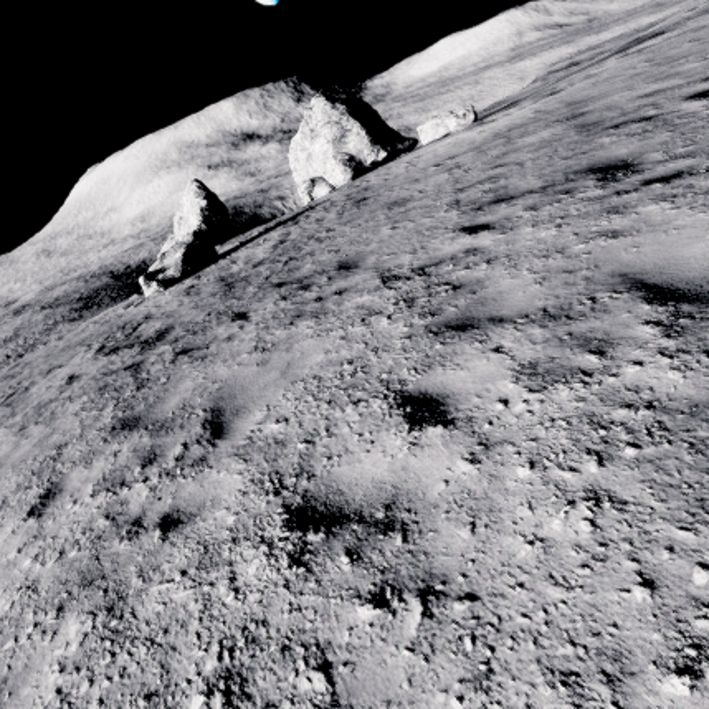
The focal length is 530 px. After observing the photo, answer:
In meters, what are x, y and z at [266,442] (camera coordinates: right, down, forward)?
(-0.69, 0.72, 4.40)

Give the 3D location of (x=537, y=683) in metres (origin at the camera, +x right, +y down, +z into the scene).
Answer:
(0.66, 1.18, 1.80)

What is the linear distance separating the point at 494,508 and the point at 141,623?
2.17 m

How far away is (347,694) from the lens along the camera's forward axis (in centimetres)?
214

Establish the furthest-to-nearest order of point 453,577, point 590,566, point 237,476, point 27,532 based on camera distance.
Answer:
point 27,532 → point 237,476 → point 453,577 → point 590,566

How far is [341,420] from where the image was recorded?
4119 mm

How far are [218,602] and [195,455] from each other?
6.48 ft

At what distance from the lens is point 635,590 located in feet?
6.21

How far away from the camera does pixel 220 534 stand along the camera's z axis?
11.8ft

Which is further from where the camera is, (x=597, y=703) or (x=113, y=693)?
(x=113, y=693)

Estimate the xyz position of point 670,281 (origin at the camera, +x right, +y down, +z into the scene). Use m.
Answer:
(2.29, -0.53, 3.59)

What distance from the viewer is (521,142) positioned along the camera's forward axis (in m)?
11.6

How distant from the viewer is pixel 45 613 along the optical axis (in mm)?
3793

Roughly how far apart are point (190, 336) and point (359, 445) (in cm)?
629

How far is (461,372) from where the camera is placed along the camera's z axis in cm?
387

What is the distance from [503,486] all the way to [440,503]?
1.17ft

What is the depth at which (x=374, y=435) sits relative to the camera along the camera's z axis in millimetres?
3712

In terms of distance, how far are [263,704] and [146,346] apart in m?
8.87

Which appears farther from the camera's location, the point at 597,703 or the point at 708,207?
the point at 708,207

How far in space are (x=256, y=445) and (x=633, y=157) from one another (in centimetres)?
603

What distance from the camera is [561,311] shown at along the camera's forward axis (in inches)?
156

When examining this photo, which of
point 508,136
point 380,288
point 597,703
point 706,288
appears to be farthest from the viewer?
point 508,136
